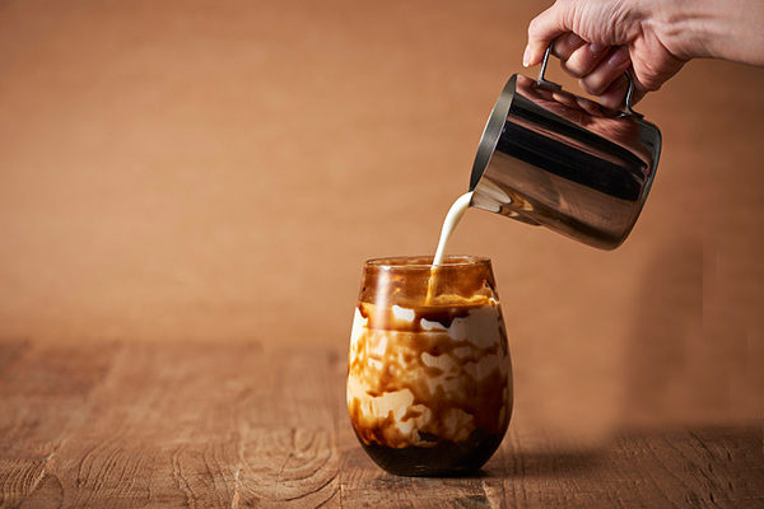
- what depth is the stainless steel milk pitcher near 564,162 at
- 64.6 cm
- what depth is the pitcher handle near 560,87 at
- 68.1 cm
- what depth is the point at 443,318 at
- 63.6 cm
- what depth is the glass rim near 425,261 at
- 69.0 cm
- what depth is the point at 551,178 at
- 64.6 cm
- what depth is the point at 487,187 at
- 65.0 cm
